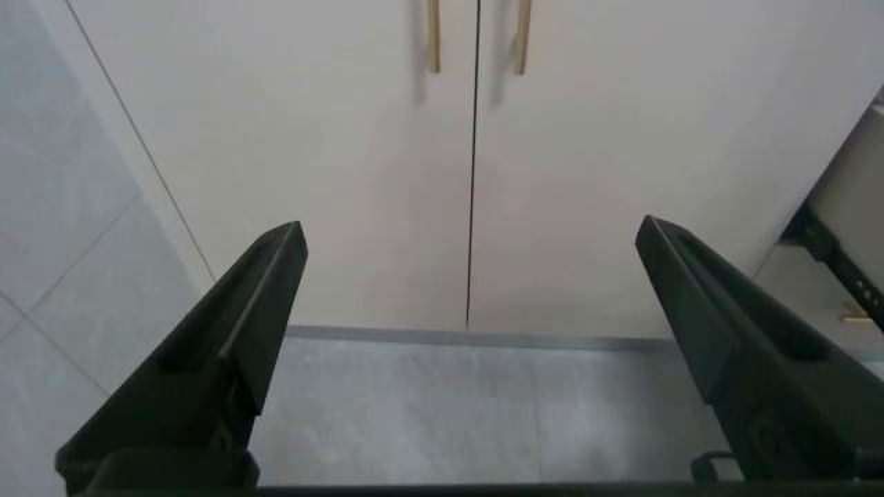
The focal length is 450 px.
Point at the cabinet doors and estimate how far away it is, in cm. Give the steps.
Pixel: (623, 164)
Opposite edges: (477, 169), (823, 169)
Size in pixels = 823 − 477 = 346 px
Real size ≈ 39.1 cm
Depth = focal length × real size / size in pixels = 450 × 39.1 / 346 = 50.9 cm
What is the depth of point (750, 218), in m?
0.550
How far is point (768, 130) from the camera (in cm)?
47.0
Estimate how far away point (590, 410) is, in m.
0.744
